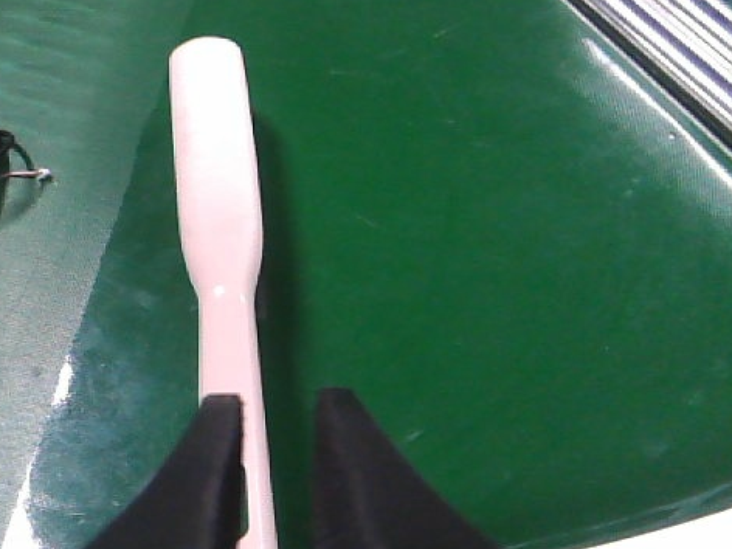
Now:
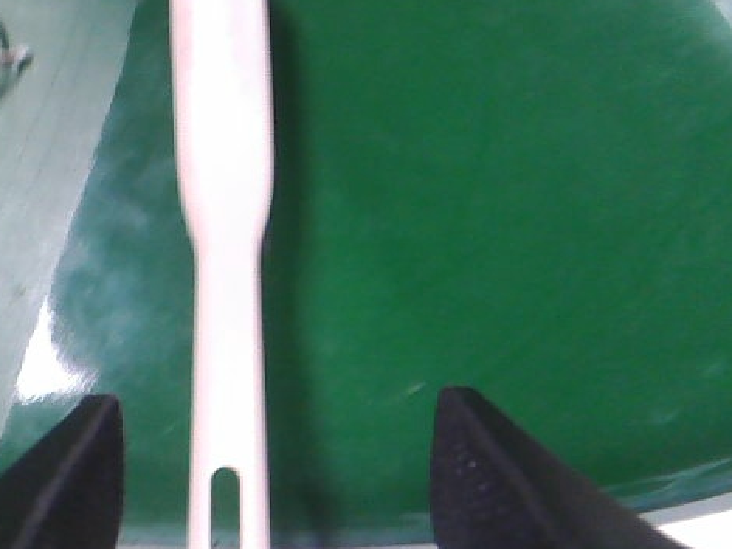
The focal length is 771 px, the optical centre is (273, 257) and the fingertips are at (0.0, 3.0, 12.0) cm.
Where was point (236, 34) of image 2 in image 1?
[226, 124]
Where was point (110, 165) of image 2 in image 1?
[120, 257]
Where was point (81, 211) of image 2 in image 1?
[93, 298]
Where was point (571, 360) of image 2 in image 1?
[559, 400]
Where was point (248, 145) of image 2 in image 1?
[240, 206]
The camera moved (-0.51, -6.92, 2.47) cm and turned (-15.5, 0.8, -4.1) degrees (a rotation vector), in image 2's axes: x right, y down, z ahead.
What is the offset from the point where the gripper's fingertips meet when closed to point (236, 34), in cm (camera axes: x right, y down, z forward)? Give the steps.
In image 1: (226, 124)
Lens distortion: small
With the camera's turn undone = (226, 124) rotated by (15.5, -0.8, 4.1) degrees = (229, -111)
Disparity in y = -111 - 34 = -145 px
Pixels from centre = -111 - 257 = -368 px
Depth = (focal length * move down - pixels from centre * move ahead) / disparity = (771 * (-6.92) - (-368) * 2.47) / (-145) = (-5335.32 - (-908.96)) / (-145) = -4426.36 / (-145) = 30.5 cm
Right of the camera = (x - centre x) * depth / focal length = (236 - 273) * 30.5 / 771 = -1.5 cm
Down from the camera = (y - centre y) * depth / focal length = (34 - 257) * 30.5 / 771 = -8.8 cm
Offset = (right, down, depth) - fingertips = (-1.5, -8.8, 30.5) - (0.0, 3.0, 12.0) = (-1.5, -11.8, 18.5) cm
Would the fingertips close on that exact spot? no
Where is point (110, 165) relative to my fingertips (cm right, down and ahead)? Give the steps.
In image 1: (120, 257)
Lens distortion: small
With the camera's turn undone = (120, 257) rotated by (15.5, -0.8, 4.1) degrees = (111, 31)
Disparity in y = 31 - 165 = -134 px
Pixels from centre = 31 - 257 = -226 px
Depth = (focal length * move down - pixels from centre * move ahead) / disparity = (771 * (-6.92) - (-226) * 2.47) / (-134) = (-5335.32 - (-558.22)) / (-134) = -4777.1 / (-134) = 35.7 cm
Right of the camera = (x - centre x) * depth / focal length = (110 - 273) * 35.7 / 771 = -7.5 cm
Down from the camera = (y - centre y) * depth / focal length = (165 - 257) * 35.7 / 771 = -4.3 cm
Offset = (right, down, depth) - fingertips = (-7.5, -4.3, 35.7) - (0.0, 3.0, 12.0) = (-7.5, -7.3, 23.7) cm
Would the fingertips close on that exact spot? no
